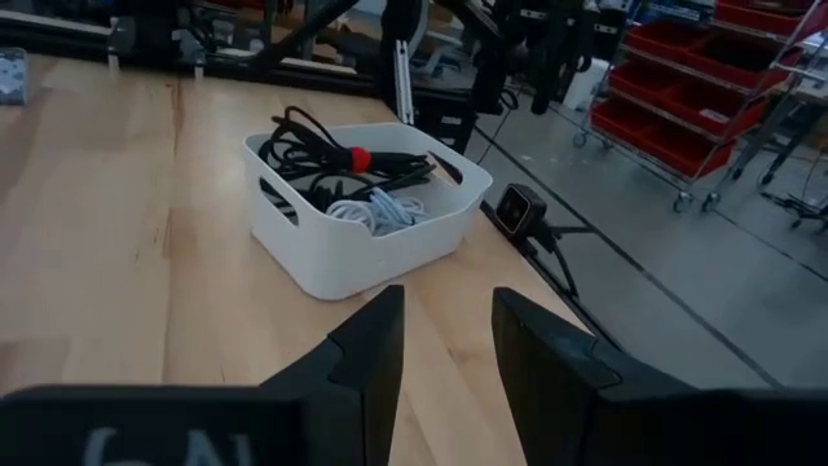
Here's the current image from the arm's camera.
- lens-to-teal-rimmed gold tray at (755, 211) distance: No teal-rimmed gold tray in view.
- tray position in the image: (324, 253)
